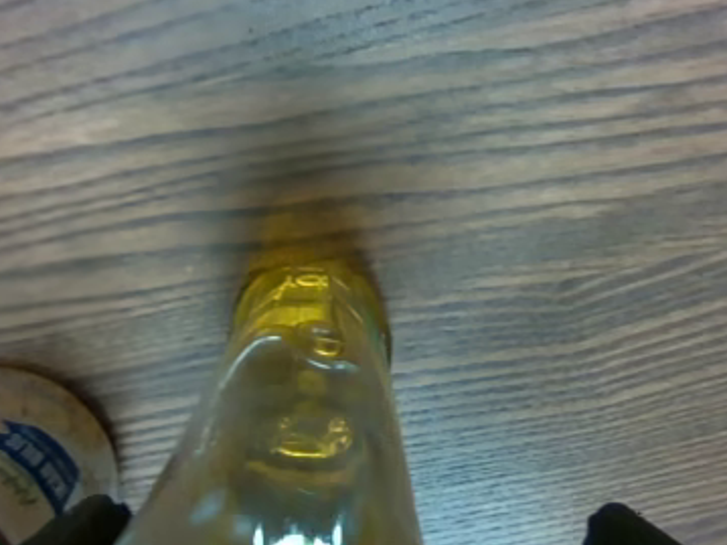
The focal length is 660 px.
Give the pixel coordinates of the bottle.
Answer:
(308, 436)

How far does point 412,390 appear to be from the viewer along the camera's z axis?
196 mm

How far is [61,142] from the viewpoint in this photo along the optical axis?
17.8 centimetres

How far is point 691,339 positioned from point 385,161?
0.106 metres

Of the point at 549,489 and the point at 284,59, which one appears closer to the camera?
the point at 284,59

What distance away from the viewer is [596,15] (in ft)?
0.570

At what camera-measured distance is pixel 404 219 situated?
0.185 meters

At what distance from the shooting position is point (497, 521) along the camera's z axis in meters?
0.207

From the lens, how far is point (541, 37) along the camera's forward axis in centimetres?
17.5

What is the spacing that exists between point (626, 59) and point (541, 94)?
0.024m

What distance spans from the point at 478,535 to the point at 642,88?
144 mm

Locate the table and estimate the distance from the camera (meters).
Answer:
(703, 173), 0.184 meters

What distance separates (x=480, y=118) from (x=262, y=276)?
0.074 metres

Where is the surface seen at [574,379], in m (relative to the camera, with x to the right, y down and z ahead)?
(0.064, 0.033, 0.197)

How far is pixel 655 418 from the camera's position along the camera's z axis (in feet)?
0.657

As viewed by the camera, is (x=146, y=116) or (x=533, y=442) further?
(x=533, y=442)

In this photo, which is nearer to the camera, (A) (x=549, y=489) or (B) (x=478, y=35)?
(B) (x=478, y=35)

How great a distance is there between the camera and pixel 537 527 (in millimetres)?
208

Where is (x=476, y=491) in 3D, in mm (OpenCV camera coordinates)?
(36, 69, 205)
